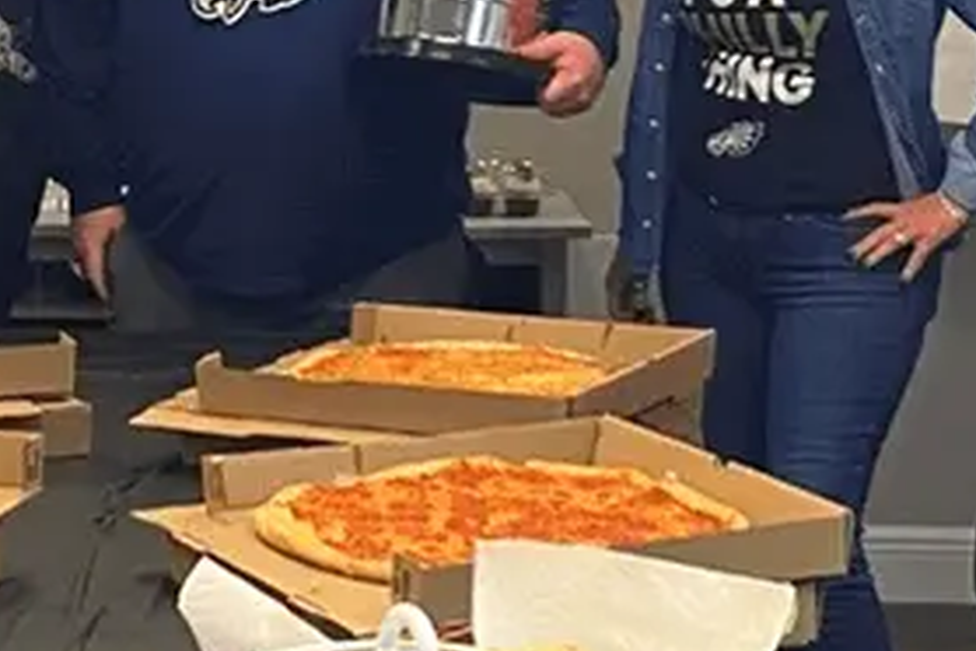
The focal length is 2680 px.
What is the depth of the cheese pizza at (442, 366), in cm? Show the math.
Edge pixels: (294, 355), (611, 374)
True size ≈ 29.3 cm
Size in the image = √((611 - 294)² + (374 - 355)²) = 318 px
Depth = focal length · true size / size in the image = 2680 · 29.3 / 318 = 246.9 cm
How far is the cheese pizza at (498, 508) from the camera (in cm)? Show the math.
Edge pixels: (266, 546), (701, 493)
True size ≈ 32.3 cm
Size in the image = √((701 - 266)² + (546 - 493)²) = 438 px
Depth = focal length · true size / size in the image = 2680 · 32.3 / 438 = 197.6 cm
